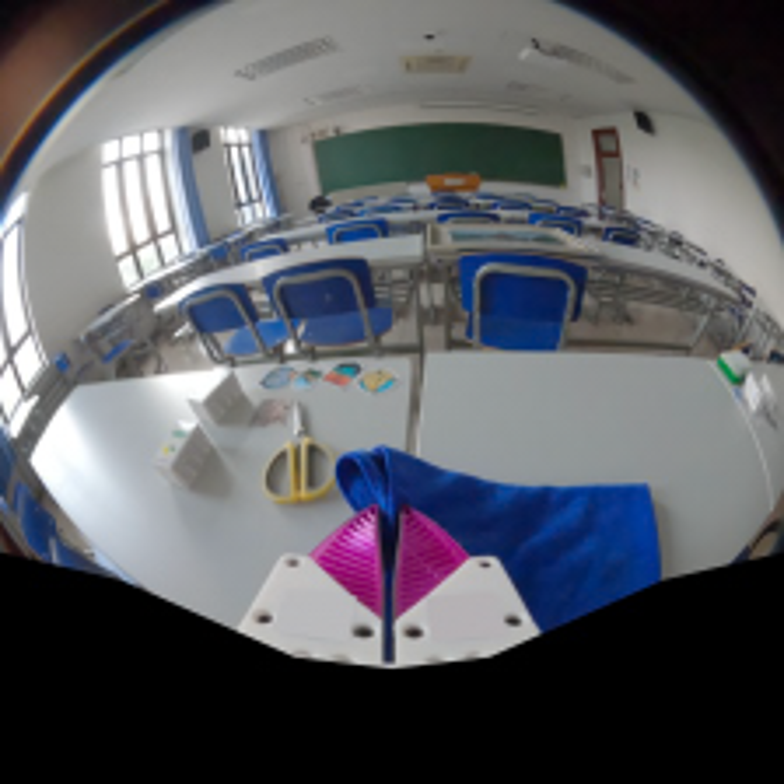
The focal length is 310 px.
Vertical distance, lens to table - 0.248 meters
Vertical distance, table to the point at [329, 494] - 0.000 meters
